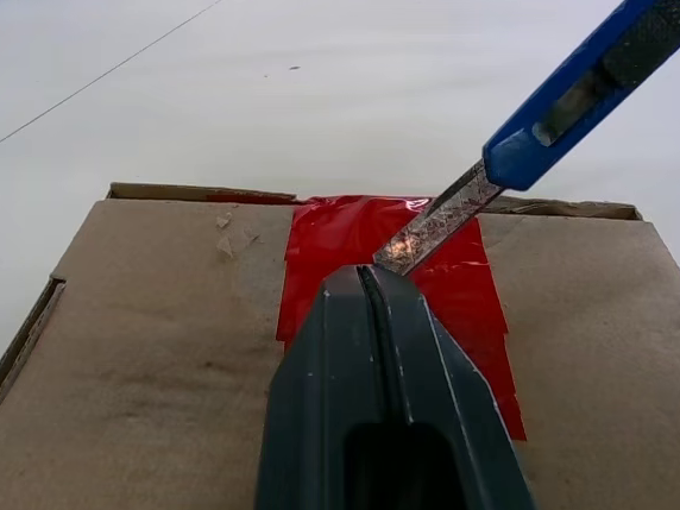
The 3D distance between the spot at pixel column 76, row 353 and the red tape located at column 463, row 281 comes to 9 centimeters.
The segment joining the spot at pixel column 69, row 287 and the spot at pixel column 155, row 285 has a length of 2 centimeters.
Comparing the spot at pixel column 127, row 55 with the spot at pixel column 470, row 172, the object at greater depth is the spot at pixel column 127, row 55.
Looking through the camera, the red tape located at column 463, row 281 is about 11 centimeters away.
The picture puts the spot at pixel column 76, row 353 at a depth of 9 centimeters.
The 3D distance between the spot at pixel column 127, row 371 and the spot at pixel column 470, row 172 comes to 8 centimeters.
